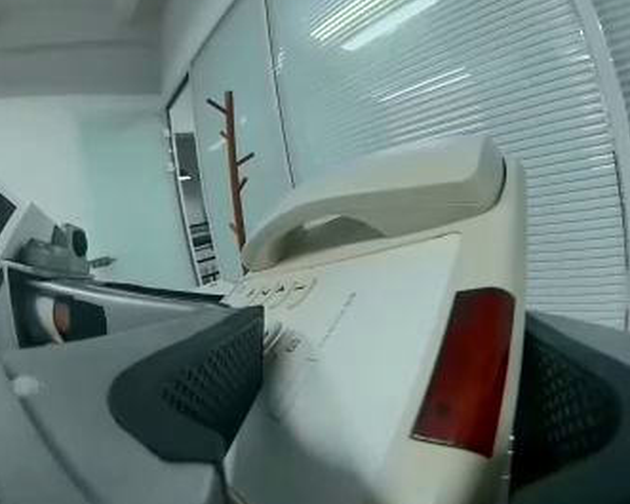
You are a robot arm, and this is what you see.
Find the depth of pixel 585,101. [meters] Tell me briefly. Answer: I'd say 0.40 m.
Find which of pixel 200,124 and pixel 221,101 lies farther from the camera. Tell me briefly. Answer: Pixel 200,124 is deeper.
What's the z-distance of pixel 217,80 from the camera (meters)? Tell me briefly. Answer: I'd say 1.79 m.
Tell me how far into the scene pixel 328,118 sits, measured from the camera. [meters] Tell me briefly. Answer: Roughly 1.06 m.
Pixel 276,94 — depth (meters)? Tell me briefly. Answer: Roughly 1.27 m from the viewpoint.
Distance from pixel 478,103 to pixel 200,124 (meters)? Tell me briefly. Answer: That's roughly 2.20 m.
